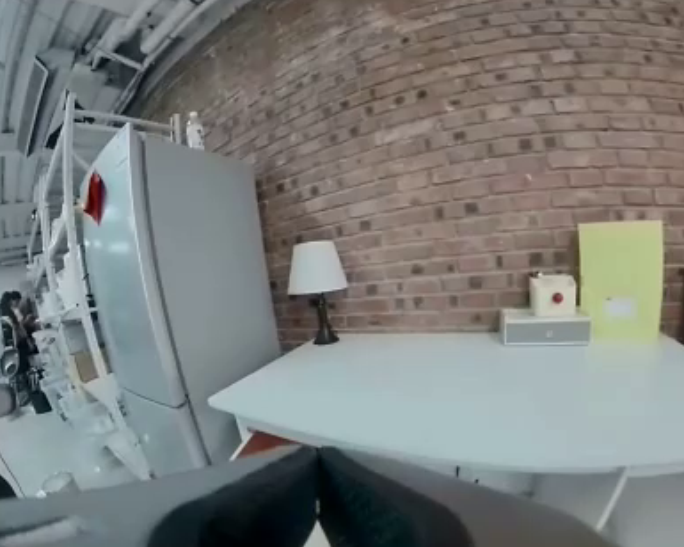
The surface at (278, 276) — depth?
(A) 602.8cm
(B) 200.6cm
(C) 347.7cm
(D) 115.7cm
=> D
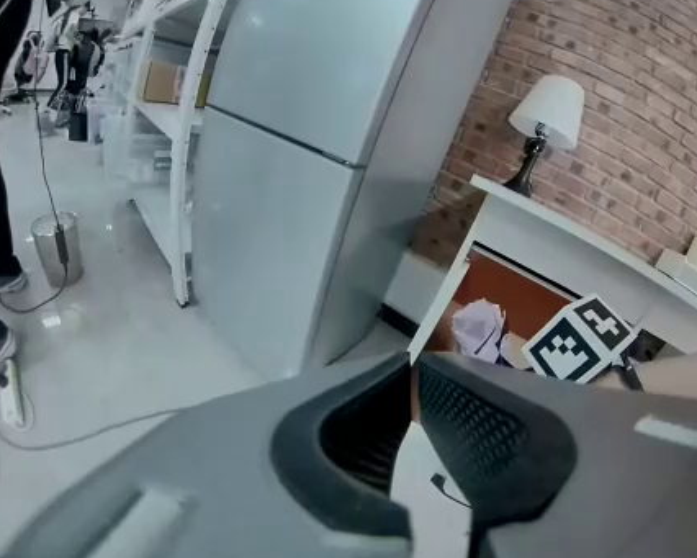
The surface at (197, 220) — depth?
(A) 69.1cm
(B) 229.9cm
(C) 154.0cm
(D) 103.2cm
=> A
